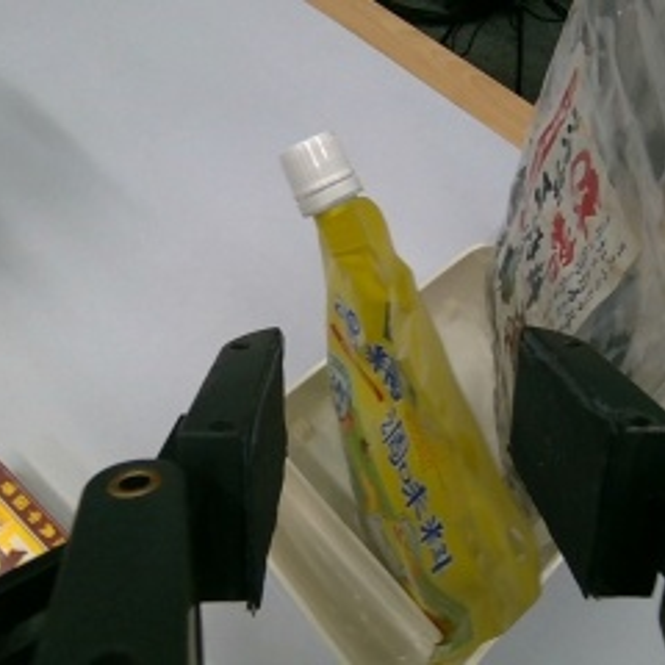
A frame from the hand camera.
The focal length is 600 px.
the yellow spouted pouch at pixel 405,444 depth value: 0.209 m
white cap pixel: 320,173
